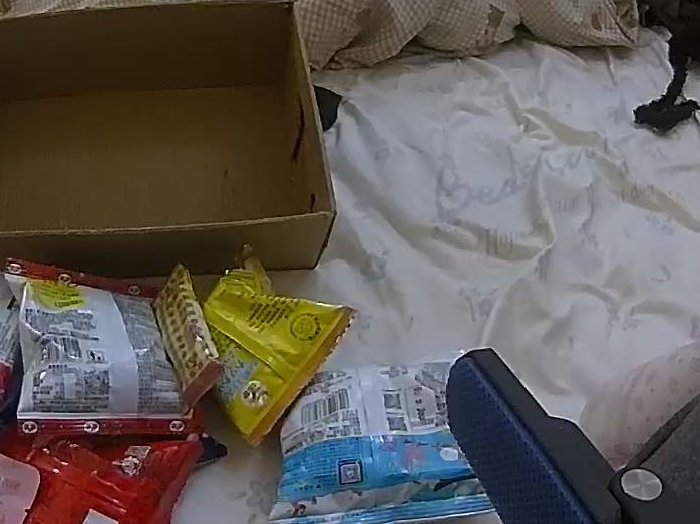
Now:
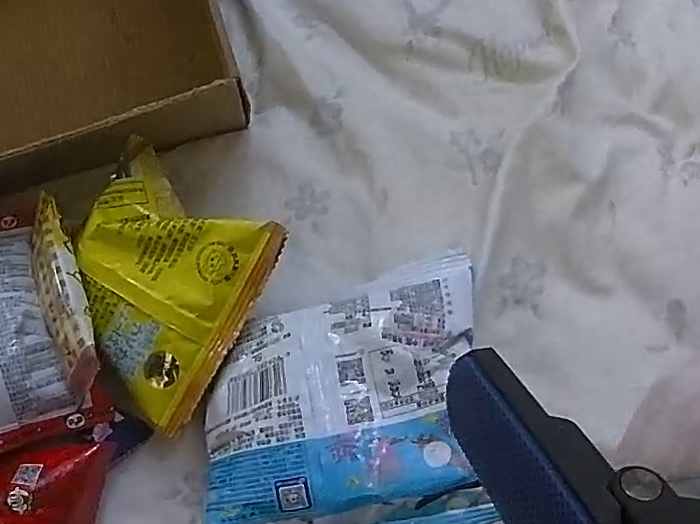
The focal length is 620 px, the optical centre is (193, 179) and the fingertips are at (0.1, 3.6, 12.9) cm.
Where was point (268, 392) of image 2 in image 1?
[334, 408]
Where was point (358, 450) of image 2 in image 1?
[396, 446]
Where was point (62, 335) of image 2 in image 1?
[190, 354]
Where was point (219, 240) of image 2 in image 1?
[308, 313]
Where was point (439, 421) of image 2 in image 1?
[449, 433]
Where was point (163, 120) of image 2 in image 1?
[270, 239]
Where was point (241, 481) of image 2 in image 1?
[312, 461]
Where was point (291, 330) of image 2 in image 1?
[351, 374]
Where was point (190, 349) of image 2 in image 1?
[277, 382]
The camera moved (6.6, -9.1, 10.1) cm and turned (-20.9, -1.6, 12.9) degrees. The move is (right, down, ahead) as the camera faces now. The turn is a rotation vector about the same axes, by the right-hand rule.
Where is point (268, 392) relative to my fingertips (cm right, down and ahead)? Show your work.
In image 1: (334, 408)
Lens distortion: large, but it mostly cancels out here
With the camera's turn undone = (334, 408) rotated by (20.9, 1.6, -12.9) degrees = (365, 138)
Shift in y = 138 − 392 = -254 px
Pixels from centre = 138 − 179 = -41 px
Depth = (focal length × move down − pixels from centre × move ahead) ÷ shift = (620 × (-9.1) − (-41) × 10.1) ÷ (-254) = (-5642 − (-414.1)) ÷ (-254) = -5227.9 ÷ (-254) = 20.6 cm
Right of the camera ≈ 2.6 cm
Down from the camera ≈ 7.4 cm
From the fingertips = (right, down, depth) − fingertips = (2.6, 7.4, 20.6) − (0.1, 3.6, 12.9) = (2.5, 3.8, 7.7) cm
Between the fingers? no
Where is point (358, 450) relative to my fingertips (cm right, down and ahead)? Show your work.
In image 1: (396, 446)
Lens distortion: large, but it mostly cancels out here
With the camera's turn undone = (396, 446) rotated by (20.9, 1.6, -12.9) degrees = (427, 159)
Shift in y = 159 − 450 = -291 px
Pixels from centre = 159 − 179 = -20 px
Depth = (focal length × move down − pixels from centre × move ahead) ÷ shift = (620 × (-9.1) − (-20) × 10.1) ÷ (-291) = (-5642 − (-202)) ÷ (-291) = -5440 ÷ (-291) = 18.7 cm
Right of the camera ≈ 5.5 cm
Down from the camera ≈ 9.1 cm
From the fingertips = (right, down, depth) − fingertips = (5.5, 9.1, 18.7) − (0.1, 3.6, 12.9) = (5.4, 5.5, 5.8) cm
Between the fingers? no
